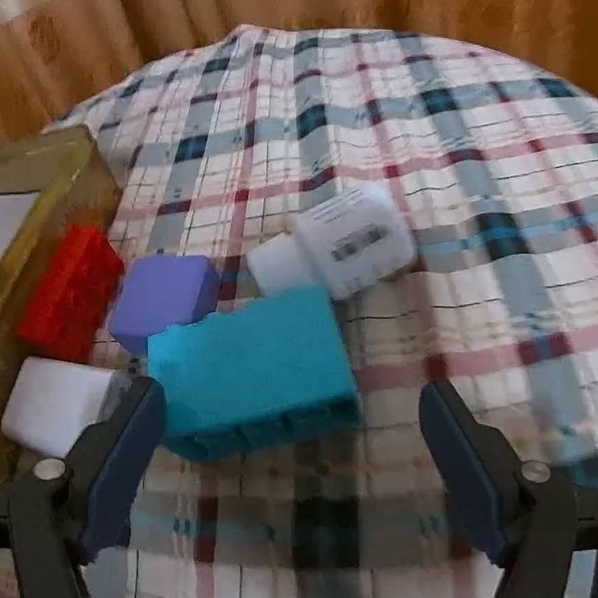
Please check if the white bottle seen at (352, 240)'s width goes beyond 20 mm. (Y/N)
Y
What distance is the white bottle seen at (352, 240) from the camera at?
about 143 mm
how big is the white bottle seen at (352, 240) lengthwise
about 55 mm
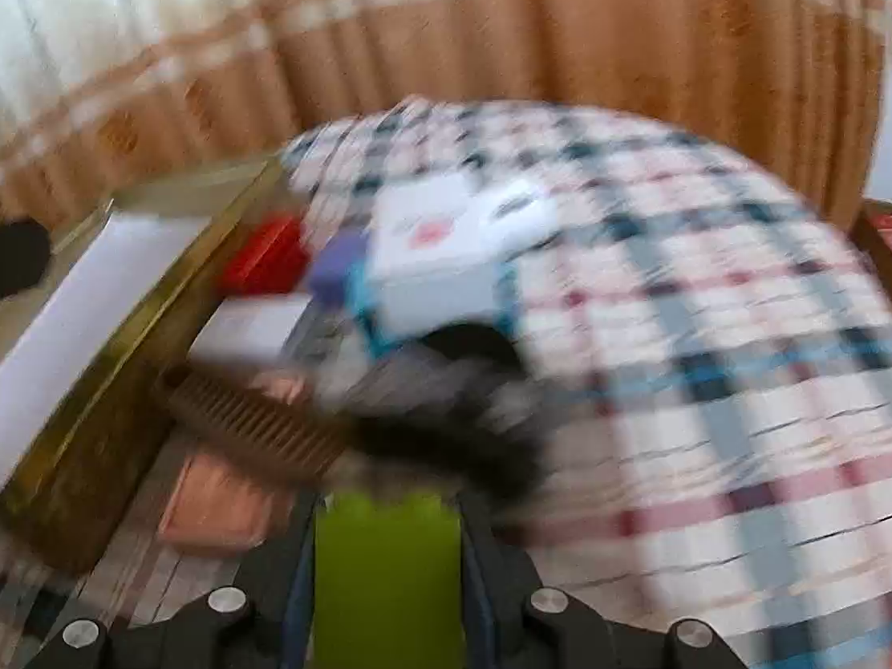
Please check if the white box seen at (432, 269)'s width goes beyond 20 mm. (Y/N)
Y
What distance is the white box seen at (432, 269) from the camera at?
about 148 mm
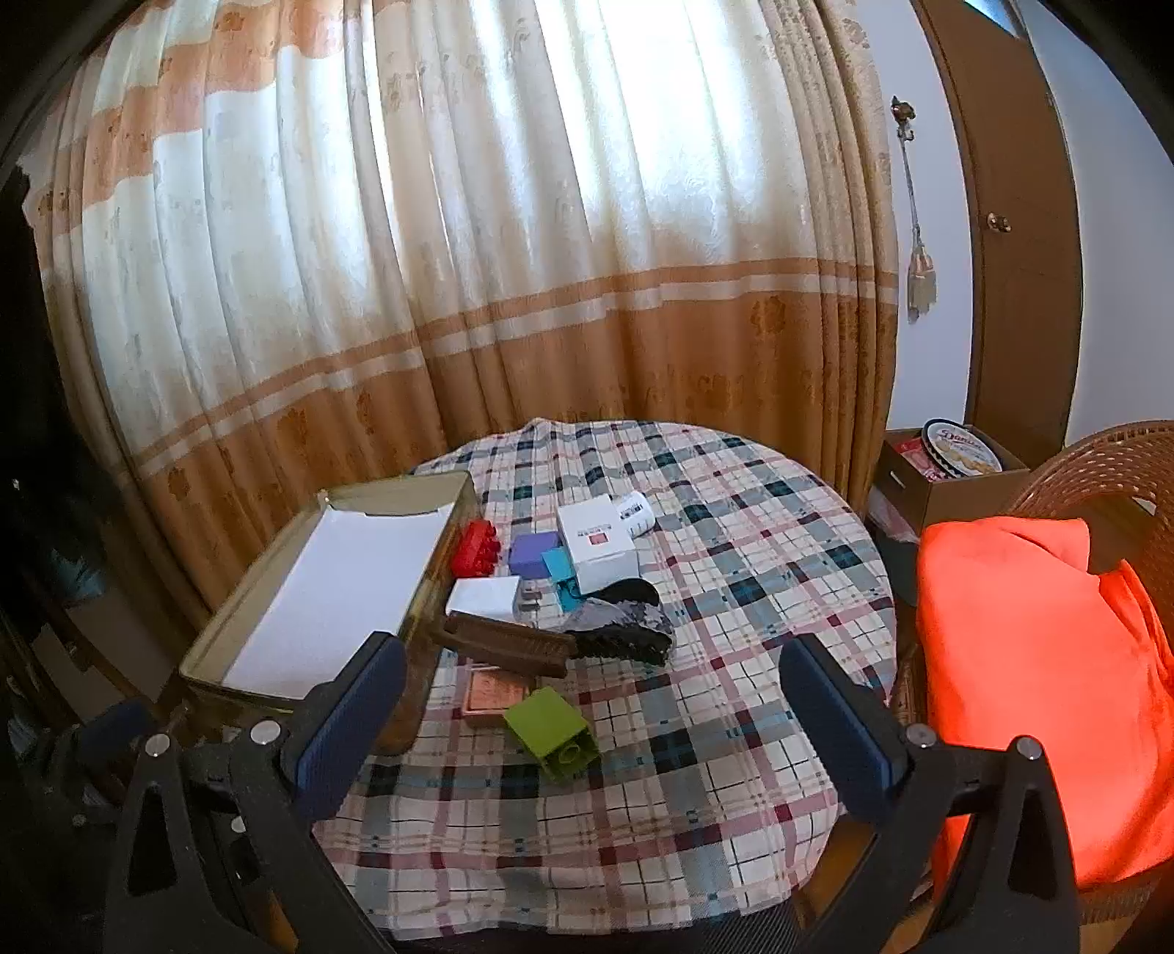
What distance is the green block from the camera at?
about 202 mm
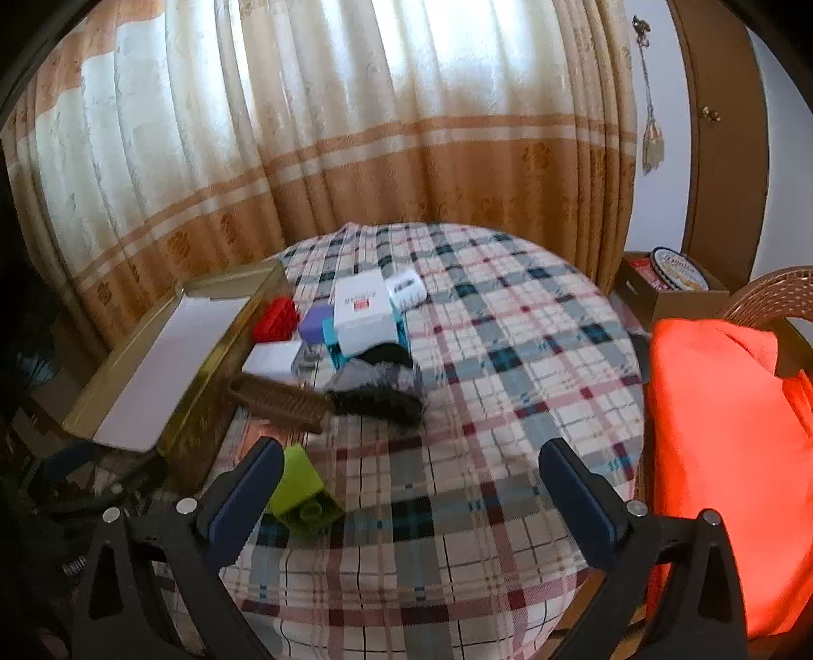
What distance is the purple cube from the camera at?
about 280 mm
